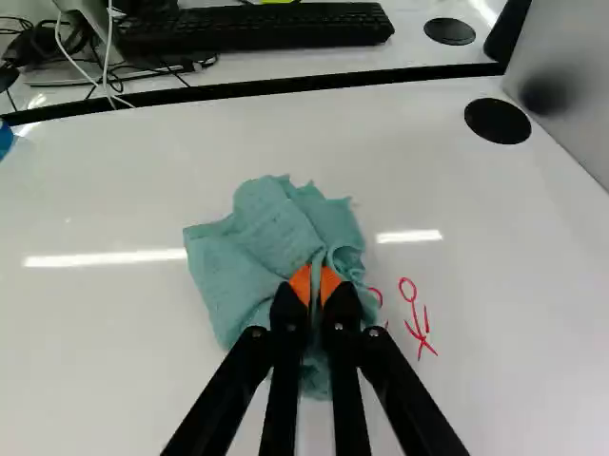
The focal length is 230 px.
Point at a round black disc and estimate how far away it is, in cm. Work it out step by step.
Location: (493, 119)
Edge pixels: (467, 106), (528, 136)
Size in the image = √((528 - 467)² + (136 - 106)²) = 68 px
Physical size ≈ 8.8 cm
Depth = focal length × physical size / size in the image = 230 × 8.8 / 68 = 29.8 cm
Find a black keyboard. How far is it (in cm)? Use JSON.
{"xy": [288, 26], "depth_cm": 35.7}
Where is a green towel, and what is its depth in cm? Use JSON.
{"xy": [282, 227], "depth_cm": 19.6}
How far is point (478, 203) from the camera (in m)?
0.259
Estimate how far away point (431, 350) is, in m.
0.199
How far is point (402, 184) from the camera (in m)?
0.272
